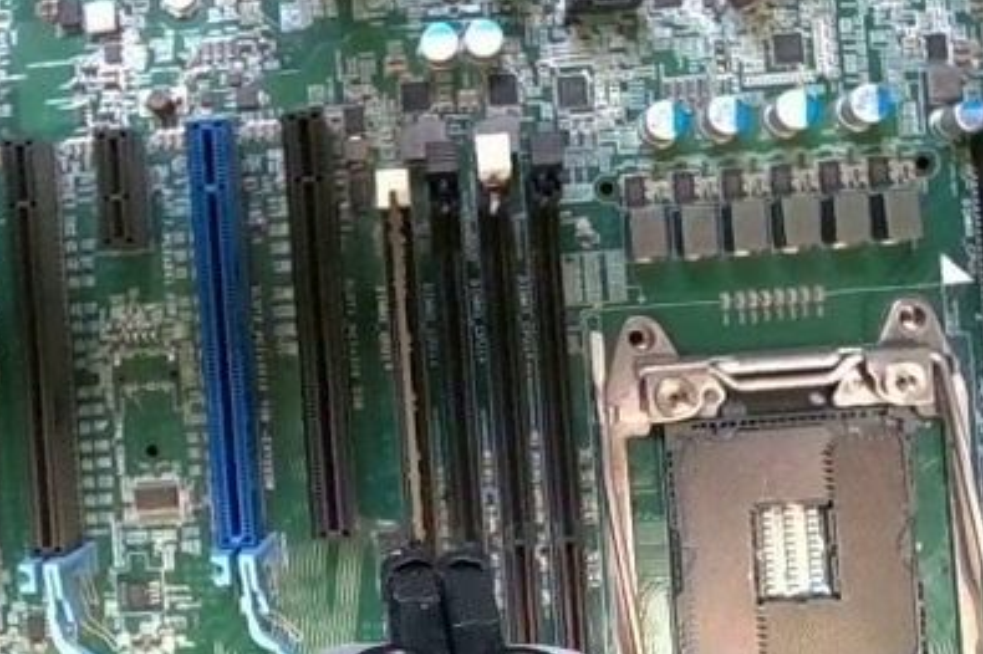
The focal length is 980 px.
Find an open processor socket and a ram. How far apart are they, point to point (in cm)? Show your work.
Open processor socket: pixel (782, 538), depth ≈ 20.4 cm
Ram: pixel (409, 366), depth ≈ 20.7 cm
Difference across the image ≈ 8.6 cm
Depth difference = 20.7 - 20.4 = 0.3 cm
Distance = √(difference across the image² + depth difference²) = √(8.6² + 0.3²) = 8.6 cm
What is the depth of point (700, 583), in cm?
20.4
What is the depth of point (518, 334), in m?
0.206
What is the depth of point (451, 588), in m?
0.143
